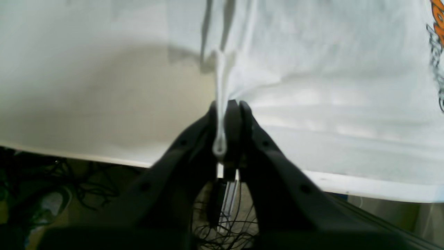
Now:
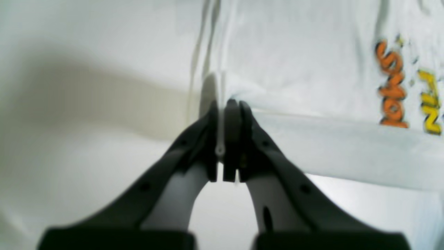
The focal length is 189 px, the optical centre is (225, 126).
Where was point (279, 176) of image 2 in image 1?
on the gripper
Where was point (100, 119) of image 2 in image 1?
out of view
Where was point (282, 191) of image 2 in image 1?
on the gripper
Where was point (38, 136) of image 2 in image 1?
out of view
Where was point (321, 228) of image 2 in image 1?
on the gripper
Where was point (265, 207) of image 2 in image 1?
on the gripper
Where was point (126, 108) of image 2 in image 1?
out of view
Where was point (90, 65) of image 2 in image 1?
out of view
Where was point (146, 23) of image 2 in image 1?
out of view
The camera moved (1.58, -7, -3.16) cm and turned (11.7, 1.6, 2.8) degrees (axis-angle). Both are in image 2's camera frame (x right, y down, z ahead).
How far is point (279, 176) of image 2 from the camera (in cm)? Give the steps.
Match in image 1: it moves with the camera, so can't triangulate
Estimated depth ≈ 6.8 cm
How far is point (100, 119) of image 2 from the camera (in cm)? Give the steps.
Match in image 1: out of view, so can't triangulate
Estimated depth ≈ 16.2 cm
